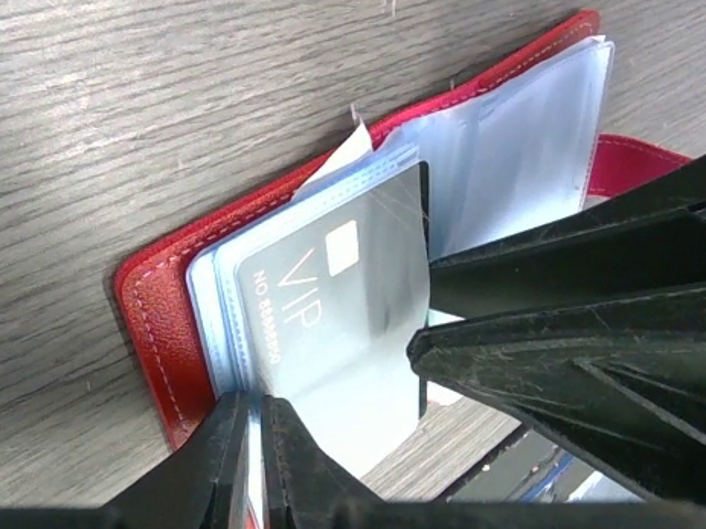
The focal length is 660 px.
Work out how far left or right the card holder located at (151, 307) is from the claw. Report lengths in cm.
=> My estimate is 1.8 centimetres left.
